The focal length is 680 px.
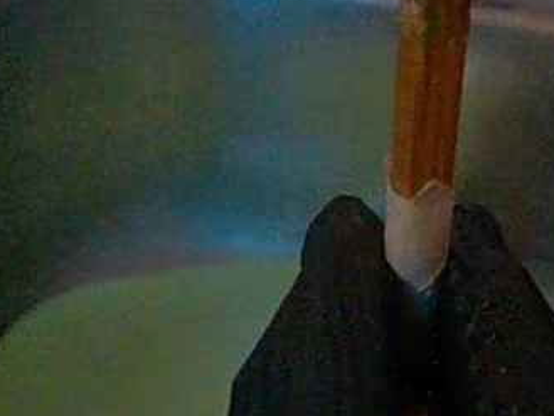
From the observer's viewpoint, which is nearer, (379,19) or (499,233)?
(499,233)

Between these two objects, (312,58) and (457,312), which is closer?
(457,312)

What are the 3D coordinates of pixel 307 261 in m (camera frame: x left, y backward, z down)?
(-0.004, -0.078, 0.006)

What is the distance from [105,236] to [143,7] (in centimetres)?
11.7

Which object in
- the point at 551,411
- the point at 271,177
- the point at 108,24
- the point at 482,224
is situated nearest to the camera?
the point at 551,411

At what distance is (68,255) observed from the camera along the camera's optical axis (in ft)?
1.152

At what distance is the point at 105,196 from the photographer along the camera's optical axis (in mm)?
354

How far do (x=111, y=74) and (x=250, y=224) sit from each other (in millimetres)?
109

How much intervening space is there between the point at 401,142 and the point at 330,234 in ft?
0.050

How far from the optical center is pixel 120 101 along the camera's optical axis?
0.335 meters

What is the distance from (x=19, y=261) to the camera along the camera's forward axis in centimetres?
33.2

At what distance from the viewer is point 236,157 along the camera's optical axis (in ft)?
1.194

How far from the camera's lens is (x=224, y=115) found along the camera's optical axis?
35.2 cm

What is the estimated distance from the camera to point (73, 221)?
1.141ft

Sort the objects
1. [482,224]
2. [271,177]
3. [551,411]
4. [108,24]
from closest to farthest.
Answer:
[551,411] → [482,224] → [108,24] → [271,177]

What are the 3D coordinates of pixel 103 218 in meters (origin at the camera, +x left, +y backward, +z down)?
(0.087, -0.357, 0.005)

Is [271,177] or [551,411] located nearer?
[551,411]

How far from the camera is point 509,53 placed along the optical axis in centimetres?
32.1

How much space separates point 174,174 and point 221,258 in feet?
0.173

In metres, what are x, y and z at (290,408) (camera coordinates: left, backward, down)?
(-0.001, -0.062, 0.018)

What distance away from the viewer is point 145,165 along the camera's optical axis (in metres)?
0.356

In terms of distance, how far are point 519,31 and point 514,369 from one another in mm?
289

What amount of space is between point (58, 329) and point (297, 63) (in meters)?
0.172
